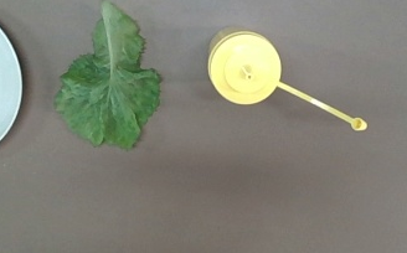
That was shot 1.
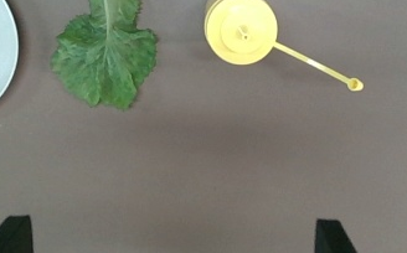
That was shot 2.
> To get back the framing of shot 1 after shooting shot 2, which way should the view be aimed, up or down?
Up.
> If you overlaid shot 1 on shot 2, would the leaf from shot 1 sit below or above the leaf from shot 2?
Below.
